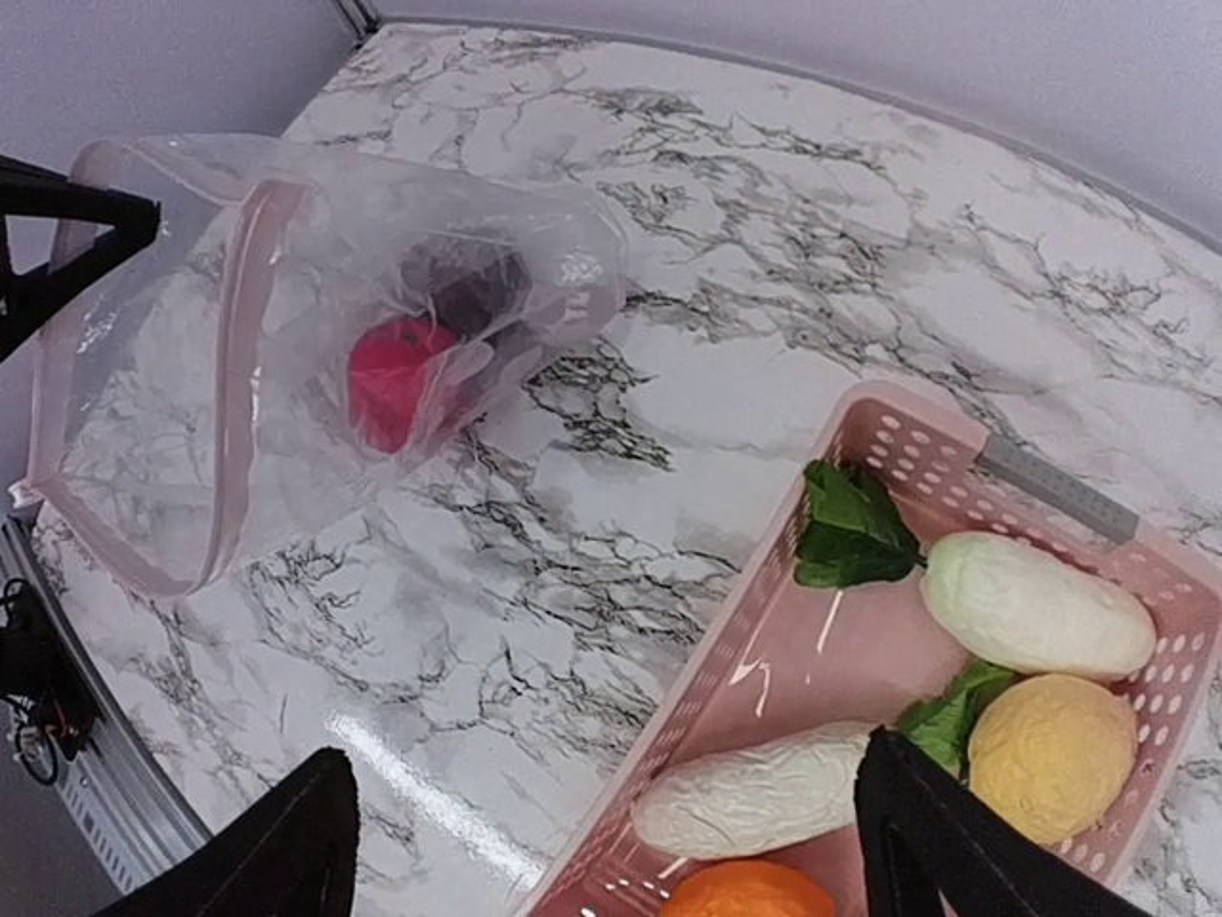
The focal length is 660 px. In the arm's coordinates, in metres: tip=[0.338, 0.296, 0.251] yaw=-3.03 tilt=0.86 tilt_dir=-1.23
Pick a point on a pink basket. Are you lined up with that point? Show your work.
Pink basket: pixel (757, 682)
Going straight down, the gripper lands at: (723, 723)
Gap right in the picture ≈ 0.018 m
Gap up in the picture ≈ 0.019 m
Picture right, in the arm's axes = (cos(yaw), sin(yaw)) = (cos(-3.03), sin(-3.03)) = (-0.994, -0.111)
Picture up, in the arm's axes = (-sin(yaw), cos(yaw)) = (0.111, -0.994)
Move = gap right × picture right + gap up × picture up = 0.018 × (-0.994, -0.111) + 0.019 × (0.111, -0.994) = (-0.016, -0.021) m
Goal = tip + move = (0.338, 0.296) + (-0.016, -0.021) = (0.322, 0.275) m
Length of the move = √((-0.016)² + (-0.021)²) = 0.026 m
Lined up (within 0.02 m)? 0.026 ≥ 0.02, so no
